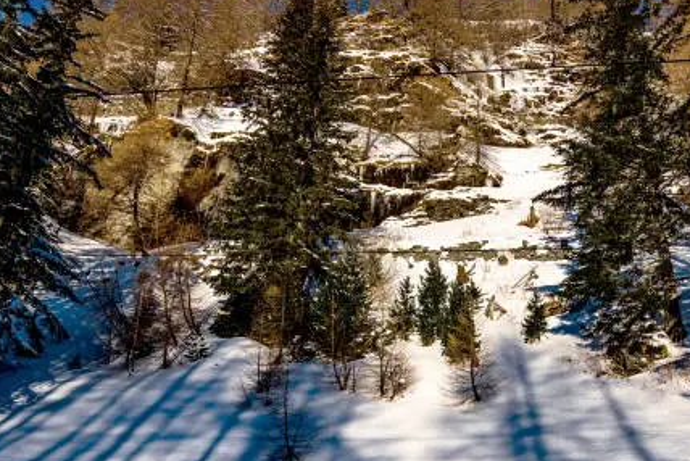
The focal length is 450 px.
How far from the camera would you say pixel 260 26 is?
196 ft

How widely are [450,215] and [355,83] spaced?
17.3m

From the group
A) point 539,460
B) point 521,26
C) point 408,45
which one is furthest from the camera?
point 521,26

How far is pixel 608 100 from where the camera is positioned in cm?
1235

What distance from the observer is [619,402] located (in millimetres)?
10038

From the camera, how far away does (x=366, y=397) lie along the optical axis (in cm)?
1301

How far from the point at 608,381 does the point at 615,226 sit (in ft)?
13.9

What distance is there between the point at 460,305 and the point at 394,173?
17384mm

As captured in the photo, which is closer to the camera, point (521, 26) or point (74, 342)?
point (74, 342)

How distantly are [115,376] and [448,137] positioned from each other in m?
27.6

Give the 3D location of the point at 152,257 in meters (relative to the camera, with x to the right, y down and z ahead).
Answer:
(-9.74, 1.43, 24.49)

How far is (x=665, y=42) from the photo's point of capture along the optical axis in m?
11.7

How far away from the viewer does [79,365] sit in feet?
51.8

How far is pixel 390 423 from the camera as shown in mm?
11510

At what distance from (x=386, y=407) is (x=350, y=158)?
34.8ft

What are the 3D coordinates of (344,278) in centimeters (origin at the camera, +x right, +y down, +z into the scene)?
(4, 173, 1614)

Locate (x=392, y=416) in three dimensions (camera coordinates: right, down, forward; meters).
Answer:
(1.32, 5.08, 11.86)

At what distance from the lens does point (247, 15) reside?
188 ft

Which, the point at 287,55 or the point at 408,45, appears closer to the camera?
the point at 287,55

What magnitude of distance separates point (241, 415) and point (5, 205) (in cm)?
860

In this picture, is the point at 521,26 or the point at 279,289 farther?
the point at 521,26

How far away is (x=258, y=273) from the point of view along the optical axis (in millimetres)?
17334

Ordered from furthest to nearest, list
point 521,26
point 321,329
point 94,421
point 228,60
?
point 521,26 → point 228,60 → point 321,329 → point 94,421
